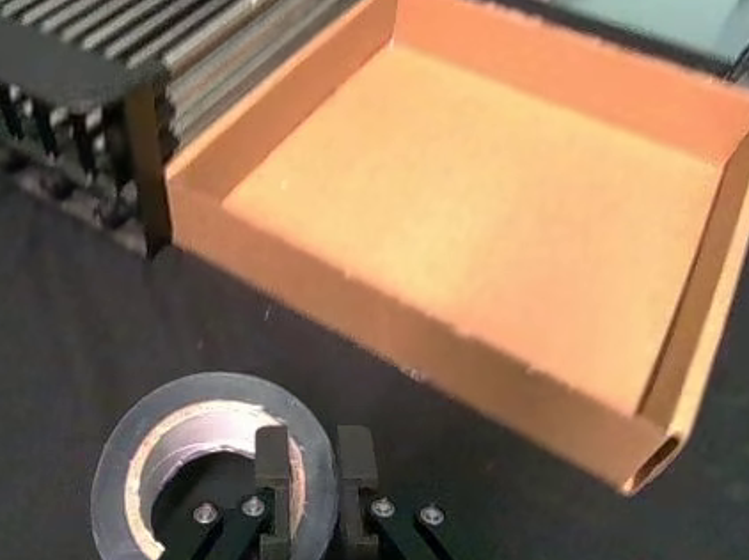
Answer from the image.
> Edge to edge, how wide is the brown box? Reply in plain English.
203 mm
